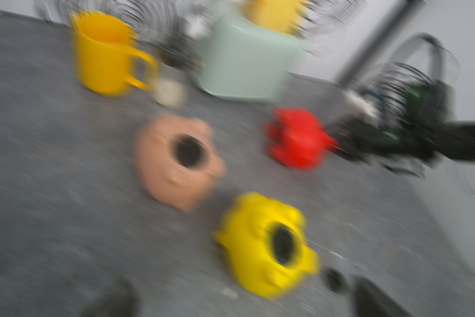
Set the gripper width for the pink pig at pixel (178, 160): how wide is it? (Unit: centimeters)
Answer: 11.0
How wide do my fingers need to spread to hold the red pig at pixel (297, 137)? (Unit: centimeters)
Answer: 11.5
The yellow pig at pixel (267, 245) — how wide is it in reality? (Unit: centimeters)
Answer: 10.0
